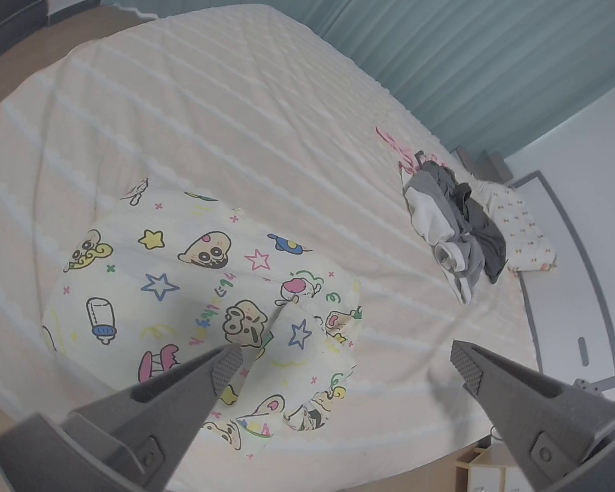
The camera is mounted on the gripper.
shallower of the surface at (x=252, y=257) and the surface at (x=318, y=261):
The surface at (x=252, y=257).
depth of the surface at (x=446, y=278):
485mm.
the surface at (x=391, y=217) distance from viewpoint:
466mm.
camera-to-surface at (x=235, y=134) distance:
336mm.
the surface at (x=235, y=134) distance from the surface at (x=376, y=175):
330mm.
